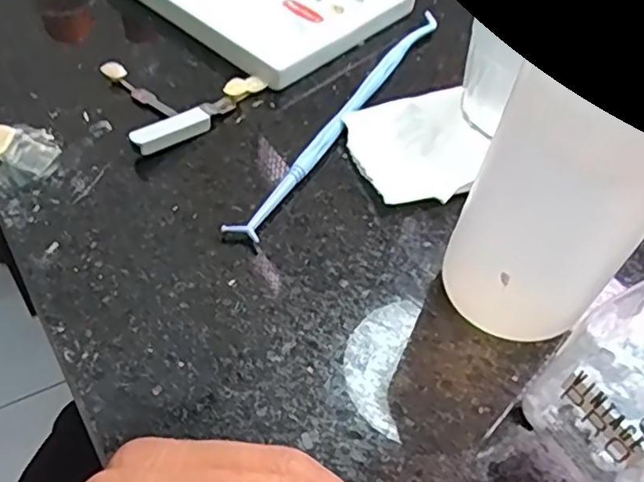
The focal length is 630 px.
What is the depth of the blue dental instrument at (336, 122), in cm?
25.2
